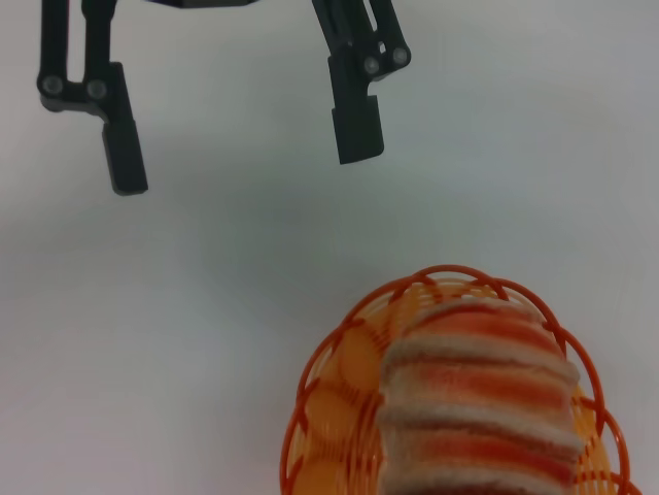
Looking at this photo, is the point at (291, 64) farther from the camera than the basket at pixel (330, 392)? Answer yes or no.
yes
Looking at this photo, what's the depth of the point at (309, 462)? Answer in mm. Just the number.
228
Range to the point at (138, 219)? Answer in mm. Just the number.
301
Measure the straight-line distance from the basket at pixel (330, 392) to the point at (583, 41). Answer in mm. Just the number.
295
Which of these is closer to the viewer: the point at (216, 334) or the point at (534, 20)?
point at (216, 334)
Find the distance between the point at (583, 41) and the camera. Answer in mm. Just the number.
403
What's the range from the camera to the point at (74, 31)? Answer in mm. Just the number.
344
